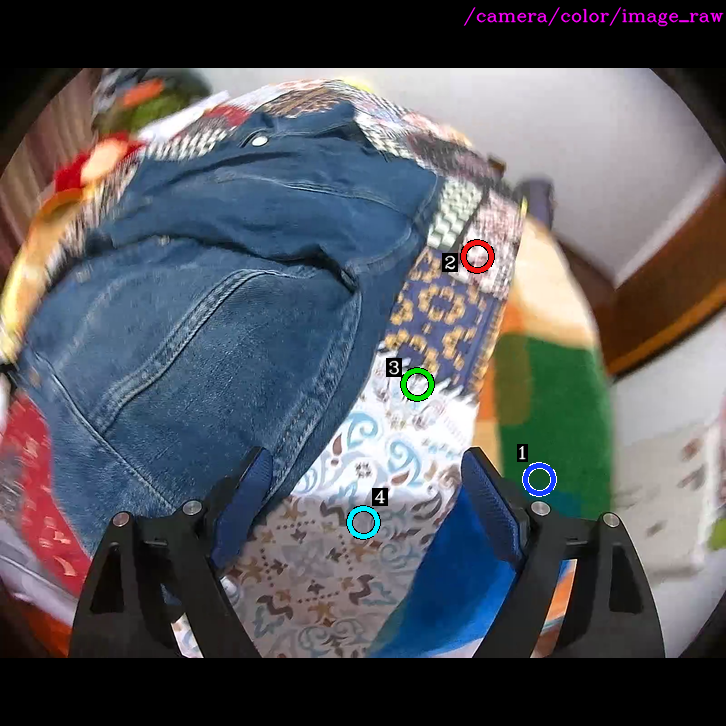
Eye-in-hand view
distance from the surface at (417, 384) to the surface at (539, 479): 0.12 meters.
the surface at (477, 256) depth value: 0.28 meters.
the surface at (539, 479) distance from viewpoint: 0.16 meters.
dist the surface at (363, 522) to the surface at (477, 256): 0.29 meters.
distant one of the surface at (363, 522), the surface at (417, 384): The surface at (417, 384).
